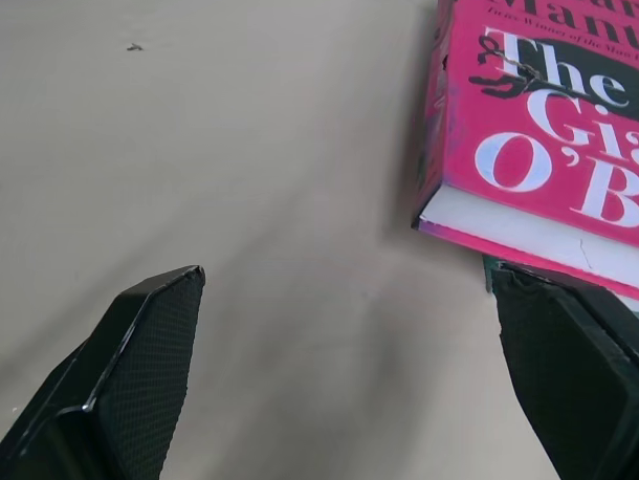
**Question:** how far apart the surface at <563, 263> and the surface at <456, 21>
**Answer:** Around 13.6 cm

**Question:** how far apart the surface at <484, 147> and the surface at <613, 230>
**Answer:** Around 5.6 cm

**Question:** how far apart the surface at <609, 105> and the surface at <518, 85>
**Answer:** Around 4.8 cm

